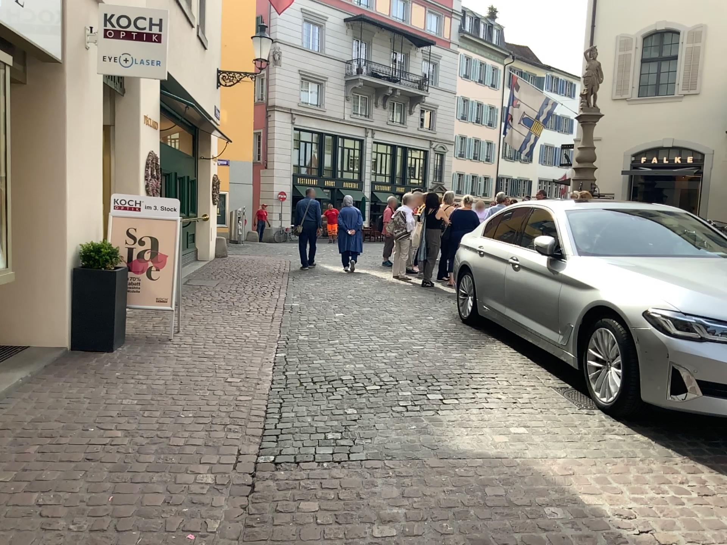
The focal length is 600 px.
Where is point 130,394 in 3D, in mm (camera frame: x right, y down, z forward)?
(-1510, 811, 4020)

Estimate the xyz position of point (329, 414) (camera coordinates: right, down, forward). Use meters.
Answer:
(-0.18, 0.90, 3.82)

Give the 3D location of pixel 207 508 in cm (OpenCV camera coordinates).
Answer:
(-66, 104, 266)

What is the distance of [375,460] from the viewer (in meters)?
3.17

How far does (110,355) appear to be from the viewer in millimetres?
4969

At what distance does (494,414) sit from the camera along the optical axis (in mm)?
3855

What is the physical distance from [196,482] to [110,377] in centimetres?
181

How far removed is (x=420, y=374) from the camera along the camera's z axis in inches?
184

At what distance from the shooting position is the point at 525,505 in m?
2.70

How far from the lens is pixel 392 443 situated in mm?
3393

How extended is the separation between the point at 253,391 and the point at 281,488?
1439mm

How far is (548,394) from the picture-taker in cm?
427

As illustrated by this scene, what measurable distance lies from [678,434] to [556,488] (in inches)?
42.7

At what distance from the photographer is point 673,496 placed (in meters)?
2.80

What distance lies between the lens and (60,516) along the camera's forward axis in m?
2.51

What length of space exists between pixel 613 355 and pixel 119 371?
11.4 ft
